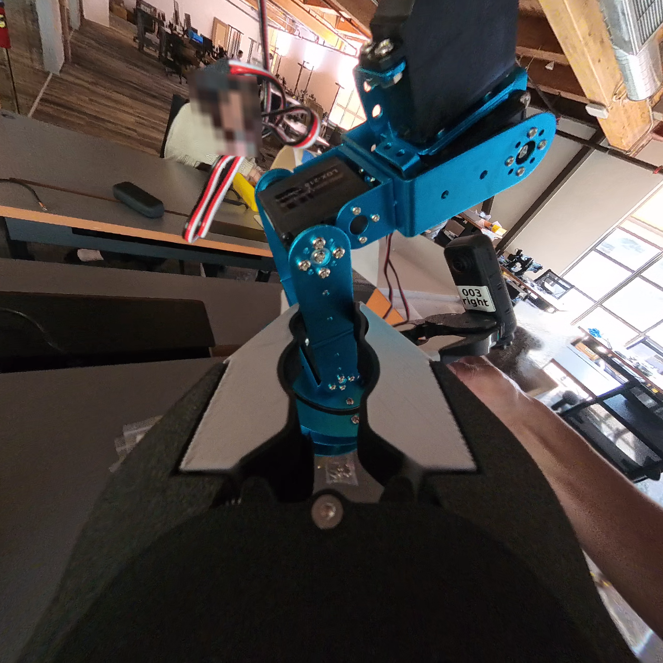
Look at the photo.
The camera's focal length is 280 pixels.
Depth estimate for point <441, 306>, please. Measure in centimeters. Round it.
66 cm
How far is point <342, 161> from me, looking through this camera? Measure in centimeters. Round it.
11 cm
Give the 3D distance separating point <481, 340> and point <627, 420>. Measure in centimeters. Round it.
232 cm
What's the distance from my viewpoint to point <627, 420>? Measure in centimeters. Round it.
171 cm
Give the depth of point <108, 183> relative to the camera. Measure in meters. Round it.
1.03 m
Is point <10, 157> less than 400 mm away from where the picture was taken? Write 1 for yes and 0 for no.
0
